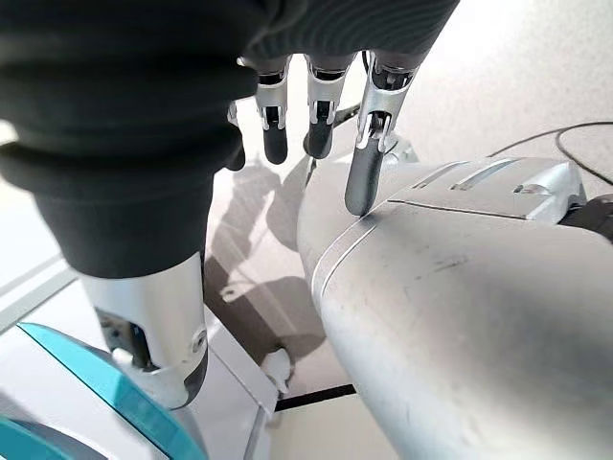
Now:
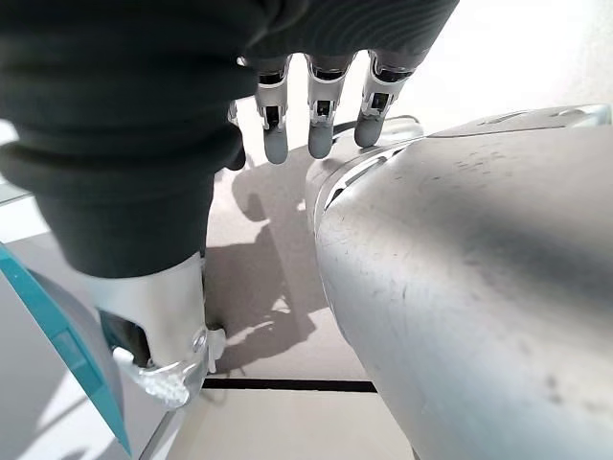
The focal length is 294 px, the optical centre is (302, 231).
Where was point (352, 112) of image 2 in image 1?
hidden
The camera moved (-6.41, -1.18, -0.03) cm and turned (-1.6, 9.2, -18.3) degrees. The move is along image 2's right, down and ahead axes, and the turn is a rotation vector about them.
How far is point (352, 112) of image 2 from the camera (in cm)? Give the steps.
Match in image 1: hidden, so can't triangulate
Depth ≈ 63.1 cm
